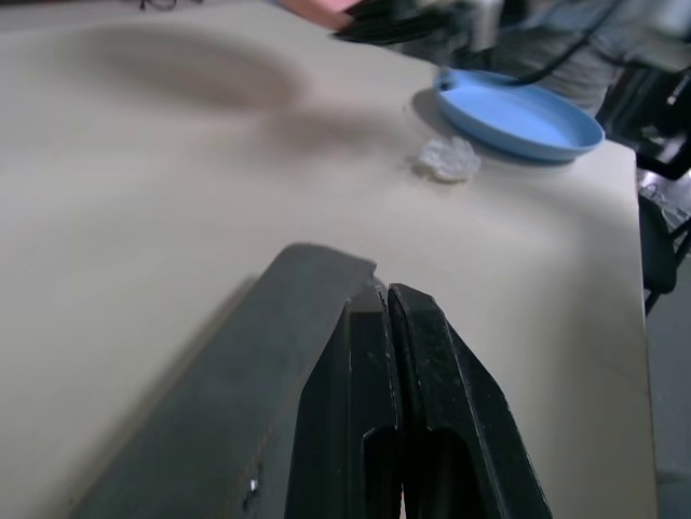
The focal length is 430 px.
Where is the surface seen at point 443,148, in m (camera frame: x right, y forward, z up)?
(0.085, 0.371, 0.099)

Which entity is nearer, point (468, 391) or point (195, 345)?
point (468, 391)

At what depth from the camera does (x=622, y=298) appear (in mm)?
294

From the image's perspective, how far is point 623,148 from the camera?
1.727 feet

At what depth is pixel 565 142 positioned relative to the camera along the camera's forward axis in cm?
47.7

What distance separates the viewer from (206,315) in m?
0.210

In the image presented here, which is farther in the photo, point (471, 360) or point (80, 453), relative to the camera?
point (80, 453)

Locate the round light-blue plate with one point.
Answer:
[523,112]

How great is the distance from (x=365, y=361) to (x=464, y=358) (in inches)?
0.66

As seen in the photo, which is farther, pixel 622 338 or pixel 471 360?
pixel 622 338

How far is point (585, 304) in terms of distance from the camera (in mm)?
283

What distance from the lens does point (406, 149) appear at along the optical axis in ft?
1.278

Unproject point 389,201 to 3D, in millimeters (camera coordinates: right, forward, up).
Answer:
(33, 323, 46)

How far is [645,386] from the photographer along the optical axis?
237mm

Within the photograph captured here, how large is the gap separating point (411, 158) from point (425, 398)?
13.42 inches

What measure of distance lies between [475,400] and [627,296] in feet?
0.966

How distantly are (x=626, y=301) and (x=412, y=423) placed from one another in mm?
297

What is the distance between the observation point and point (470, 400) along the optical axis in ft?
0.201
